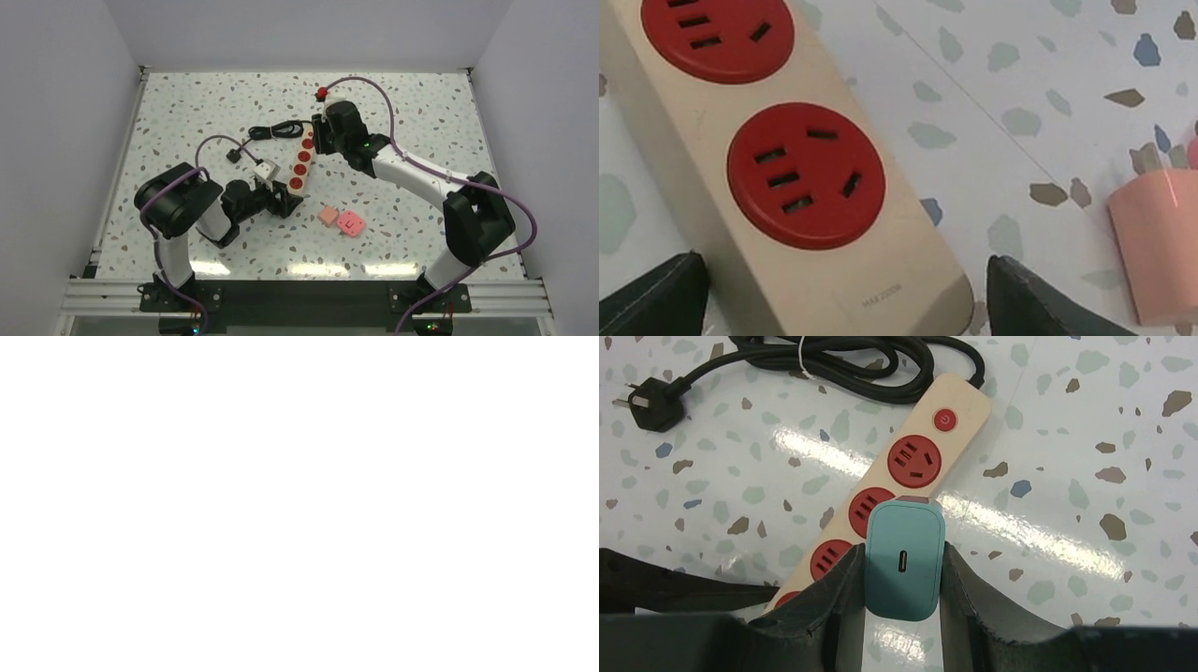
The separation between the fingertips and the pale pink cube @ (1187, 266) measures ten centimetres.
